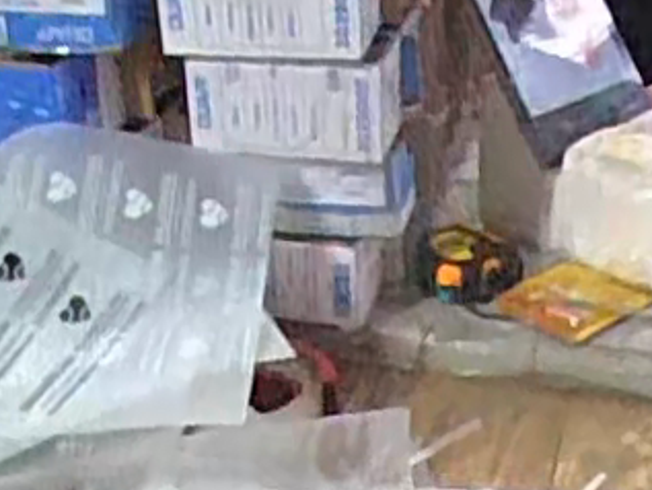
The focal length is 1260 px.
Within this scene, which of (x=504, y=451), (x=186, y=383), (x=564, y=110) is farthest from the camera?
(x=564, y=110)

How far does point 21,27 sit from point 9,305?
20.9cm

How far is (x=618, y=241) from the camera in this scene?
1090 millimetres

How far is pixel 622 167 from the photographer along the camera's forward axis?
1.088m

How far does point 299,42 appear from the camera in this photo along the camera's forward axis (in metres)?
0.922

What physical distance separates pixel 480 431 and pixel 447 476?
0.176ft

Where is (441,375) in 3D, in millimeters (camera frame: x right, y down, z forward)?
(95, 108, 1045)

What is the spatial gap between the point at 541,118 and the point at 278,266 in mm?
281

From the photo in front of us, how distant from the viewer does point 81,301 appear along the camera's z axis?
34.94 inches

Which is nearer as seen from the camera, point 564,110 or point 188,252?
point 188,252

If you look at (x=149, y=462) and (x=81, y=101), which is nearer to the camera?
(x=149, y=462)

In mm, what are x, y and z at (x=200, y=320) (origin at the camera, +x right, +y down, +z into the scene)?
(-89, 53, 888)

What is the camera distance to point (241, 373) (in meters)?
0.833

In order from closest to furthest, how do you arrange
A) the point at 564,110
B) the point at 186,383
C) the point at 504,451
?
the point at 186,383, the point at 504,451, the point at 564,110

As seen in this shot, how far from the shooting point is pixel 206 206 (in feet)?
3.140

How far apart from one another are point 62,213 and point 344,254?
0.236m

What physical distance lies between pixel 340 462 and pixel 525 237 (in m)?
0.366

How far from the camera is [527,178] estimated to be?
3.726 ft

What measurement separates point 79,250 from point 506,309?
36.9cm

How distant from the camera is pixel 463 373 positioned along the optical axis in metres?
1.034

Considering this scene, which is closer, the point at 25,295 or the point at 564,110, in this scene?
the point at 25,295

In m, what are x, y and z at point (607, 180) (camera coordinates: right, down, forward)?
(0.240, -0.055, 1.084)

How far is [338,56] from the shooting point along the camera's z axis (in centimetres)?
93.4
